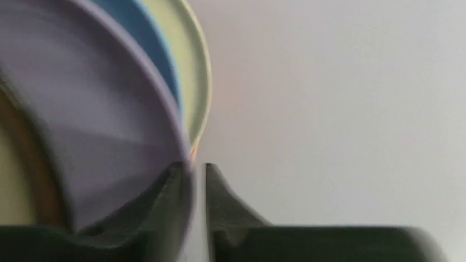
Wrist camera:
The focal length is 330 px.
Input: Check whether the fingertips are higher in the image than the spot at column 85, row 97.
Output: No.
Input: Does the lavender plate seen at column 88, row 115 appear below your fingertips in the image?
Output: No.
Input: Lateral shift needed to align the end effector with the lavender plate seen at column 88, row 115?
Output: Best guess: 0.056 meters to the left.
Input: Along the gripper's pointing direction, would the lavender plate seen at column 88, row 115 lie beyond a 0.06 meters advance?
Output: No.
